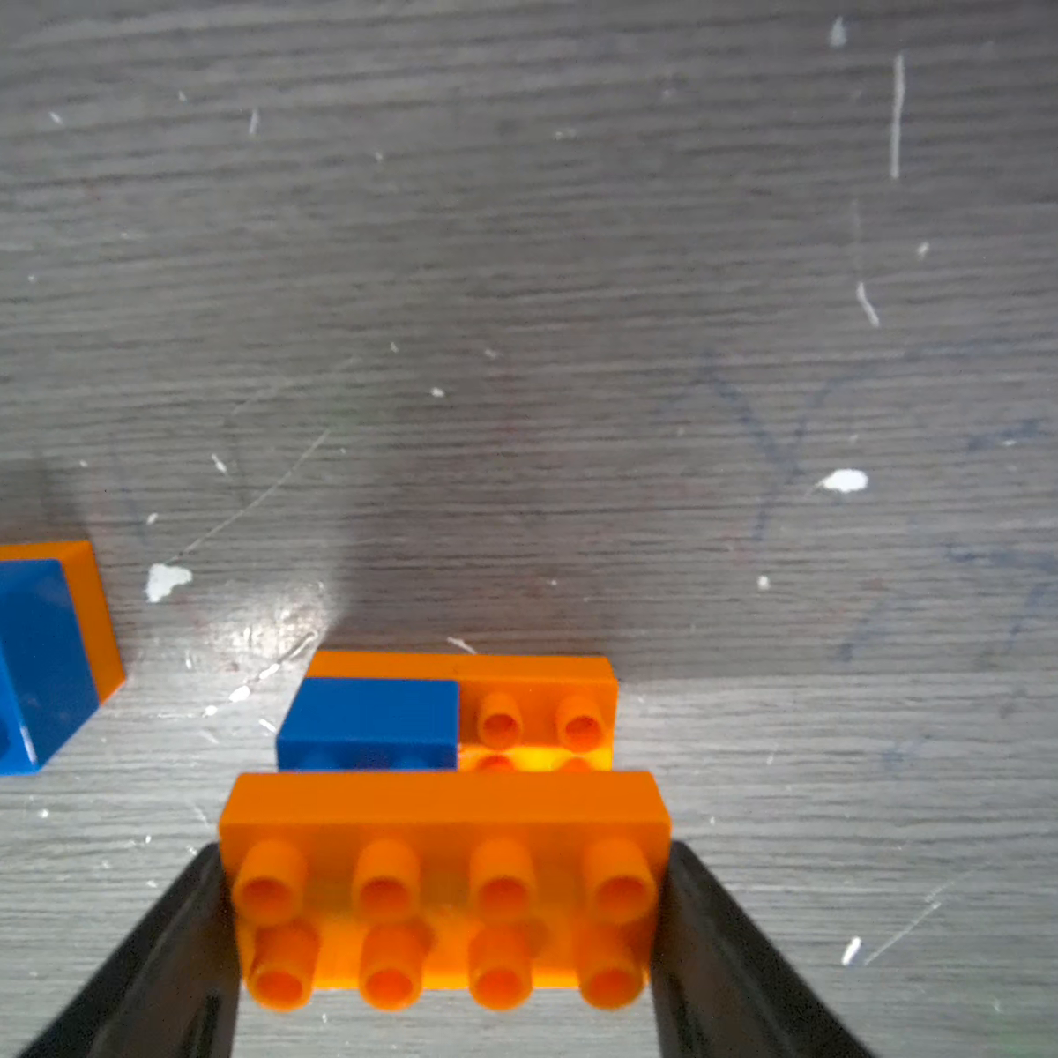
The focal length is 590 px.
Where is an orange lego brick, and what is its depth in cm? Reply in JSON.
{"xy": [407, 883], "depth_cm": 7.8}
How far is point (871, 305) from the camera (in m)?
0.10
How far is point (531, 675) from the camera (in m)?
0.11
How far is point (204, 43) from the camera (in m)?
0.09
